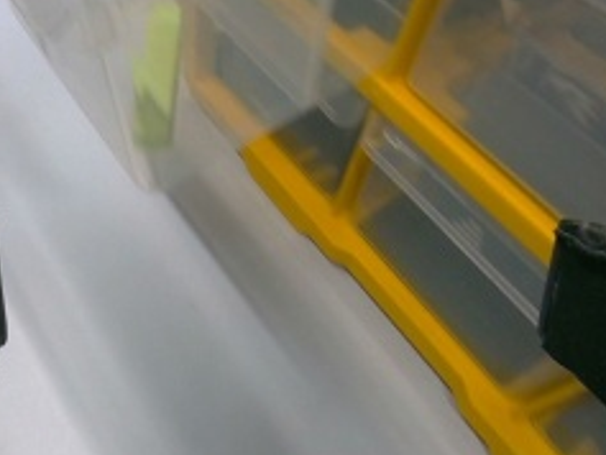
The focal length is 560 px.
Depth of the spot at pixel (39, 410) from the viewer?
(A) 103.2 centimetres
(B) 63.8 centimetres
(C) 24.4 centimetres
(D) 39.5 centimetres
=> C
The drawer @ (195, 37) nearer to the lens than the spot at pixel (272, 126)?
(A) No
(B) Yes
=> B
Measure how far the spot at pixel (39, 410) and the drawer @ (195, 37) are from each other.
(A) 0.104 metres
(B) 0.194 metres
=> B
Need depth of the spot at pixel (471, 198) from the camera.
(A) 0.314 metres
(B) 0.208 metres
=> B
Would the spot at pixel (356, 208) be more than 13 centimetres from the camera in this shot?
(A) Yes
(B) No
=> A
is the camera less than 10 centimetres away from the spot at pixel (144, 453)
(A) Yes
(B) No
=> B
